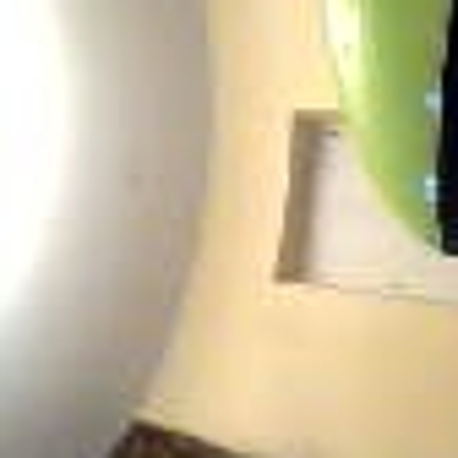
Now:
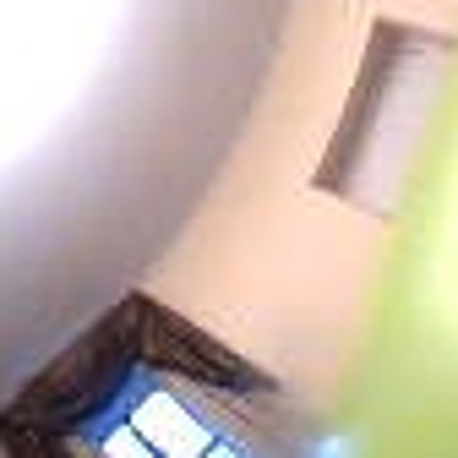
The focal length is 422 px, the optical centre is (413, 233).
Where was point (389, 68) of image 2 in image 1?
[316, 155]
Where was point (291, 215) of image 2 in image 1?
[263, 314]
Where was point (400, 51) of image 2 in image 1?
[321, 140]
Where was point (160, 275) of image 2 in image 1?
[157, 400]
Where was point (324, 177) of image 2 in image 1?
[284, 270]
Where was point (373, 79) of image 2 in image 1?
[304, 168]
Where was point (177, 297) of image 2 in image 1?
[177, 417]
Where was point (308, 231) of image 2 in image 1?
[284, 324]
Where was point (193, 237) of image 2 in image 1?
[178, 359]
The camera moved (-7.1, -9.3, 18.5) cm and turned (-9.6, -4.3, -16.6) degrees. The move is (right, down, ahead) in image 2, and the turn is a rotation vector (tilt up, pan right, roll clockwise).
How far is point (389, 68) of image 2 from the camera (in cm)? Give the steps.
Same point in image 1: (316, 155)
Lens distortion: too large to triangulate
Depth ≈ 340.3 cm
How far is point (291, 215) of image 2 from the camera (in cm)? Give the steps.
Same point in image 1: (263, 314)
Lens distortion: too large to triangulate
Depth ≈ 325.3 cm
